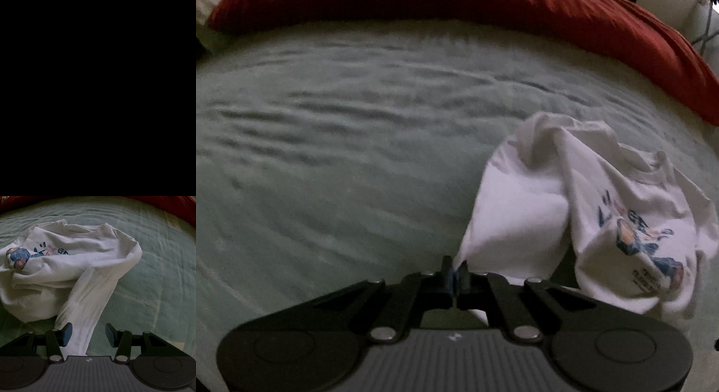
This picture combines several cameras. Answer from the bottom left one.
What distance is the surface at [149, 260] from the camera at? -> 290 millimetres
What's the distance to the surface at [38, 297] from the camera position? -> 183 millimetres
Distance from the surface at [38, 297] to the green bedspread at [168, 280]? -> 327 millimetres
Tell me how far into the scene the green bedspread at [168, 280] sits, measured from the camera. -> 276 millimetres
What is the distance between the camera and the surface at [129, 380]? -> 41 millimetres
Distance of the surface at [129, 380] relative to the surface at [49, 238]? -> 386 millimetres
Which is farther from the spot the photo was taken from, the surface at [103, 320] or the surface at [84, 249]? -> the surface at [84, 249]
What's the depth of the surface at [168, 370] in this frame? -> 43 millimetres
